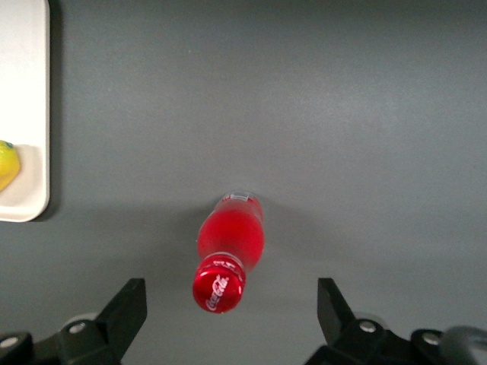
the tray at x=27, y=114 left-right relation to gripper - Left
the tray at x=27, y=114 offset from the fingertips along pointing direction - 18.3 centimetres
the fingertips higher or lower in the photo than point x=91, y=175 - Lower
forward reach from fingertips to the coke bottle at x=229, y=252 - 2.0 centimetres
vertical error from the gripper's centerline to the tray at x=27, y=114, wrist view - Up by 10.7 centimetres
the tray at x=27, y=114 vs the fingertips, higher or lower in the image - Higher
